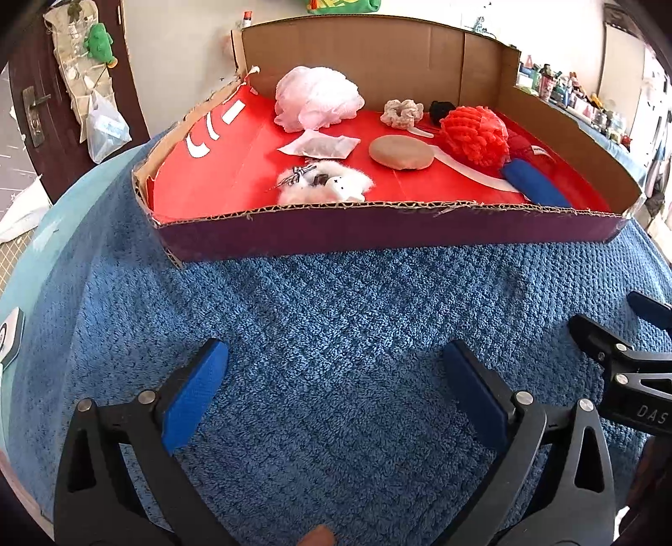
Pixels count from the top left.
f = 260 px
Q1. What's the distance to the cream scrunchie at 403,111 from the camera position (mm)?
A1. Estimated at 235 millimetres.

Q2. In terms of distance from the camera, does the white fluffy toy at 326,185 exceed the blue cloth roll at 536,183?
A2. no

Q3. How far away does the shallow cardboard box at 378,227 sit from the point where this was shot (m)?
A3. Looks like 0.115 metres.

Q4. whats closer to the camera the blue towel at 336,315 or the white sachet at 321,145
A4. Closer: the blue towel

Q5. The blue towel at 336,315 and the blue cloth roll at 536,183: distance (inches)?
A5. That's roughly 8.1 inches.

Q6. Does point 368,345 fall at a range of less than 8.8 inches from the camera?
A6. yes

